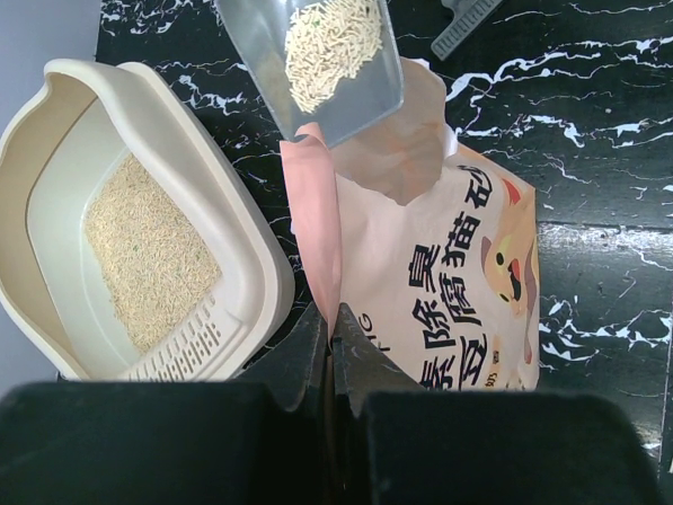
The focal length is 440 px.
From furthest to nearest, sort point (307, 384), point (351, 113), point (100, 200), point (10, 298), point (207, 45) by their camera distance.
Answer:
1. point (100, 200)
2. point (207, 45)
3. point (10, 298)
4. point (351, 113)
5. point (307, 384)

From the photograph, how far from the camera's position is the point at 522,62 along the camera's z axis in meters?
0.379

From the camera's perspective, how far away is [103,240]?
0.573m

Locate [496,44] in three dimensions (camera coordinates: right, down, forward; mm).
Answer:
(142, -185, 390)

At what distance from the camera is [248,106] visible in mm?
505

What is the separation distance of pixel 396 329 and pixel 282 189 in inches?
12.93

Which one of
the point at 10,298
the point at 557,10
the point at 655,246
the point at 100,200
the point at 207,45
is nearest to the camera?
the point at 655,246

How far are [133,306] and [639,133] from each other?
54.9 centimetres

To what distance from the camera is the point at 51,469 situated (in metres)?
0.030

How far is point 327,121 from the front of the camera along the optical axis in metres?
0.191

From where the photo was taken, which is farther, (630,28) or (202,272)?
(202,272)

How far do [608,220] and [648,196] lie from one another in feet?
0.105

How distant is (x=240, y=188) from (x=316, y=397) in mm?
348

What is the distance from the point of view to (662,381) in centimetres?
32.0

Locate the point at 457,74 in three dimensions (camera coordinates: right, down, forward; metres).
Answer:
(0.111, -0.163, 0.403)

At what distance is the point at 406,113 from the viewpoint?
0.200m

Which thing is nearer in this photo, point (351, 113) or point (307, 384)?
point (307, 384)

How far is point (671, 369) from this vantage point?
0.325m

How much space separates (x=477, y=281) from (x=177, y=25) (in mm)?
538

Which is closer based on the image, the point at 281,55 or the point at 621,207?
the point at 281,55

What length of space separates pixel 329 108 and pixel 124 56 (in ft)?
1.797

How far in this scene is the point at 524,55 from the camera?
0.379 metres

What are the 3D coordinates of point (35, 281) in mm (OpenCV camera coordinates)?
(-340, 32, 490)
